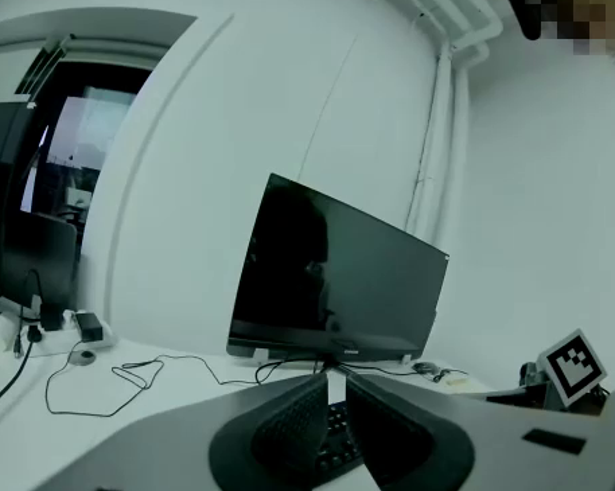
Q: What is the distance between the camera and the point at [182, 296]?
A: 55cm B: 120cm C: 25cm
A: A
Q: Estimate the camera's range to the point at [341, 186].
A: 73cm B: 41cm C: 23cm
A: A
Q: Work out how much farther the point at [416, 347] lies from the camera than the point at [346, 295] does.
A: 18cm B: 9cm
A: B
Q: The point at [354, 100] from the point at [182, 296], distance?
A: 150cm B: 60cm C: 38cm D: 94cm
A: D
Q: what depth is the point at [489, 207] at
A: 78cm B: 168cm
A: A
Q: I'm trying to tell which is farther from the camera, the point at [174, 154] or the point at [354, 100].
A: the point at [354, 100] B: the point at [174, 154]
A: A
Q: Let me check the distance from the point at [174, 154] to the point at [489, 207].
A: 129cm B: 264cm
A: A
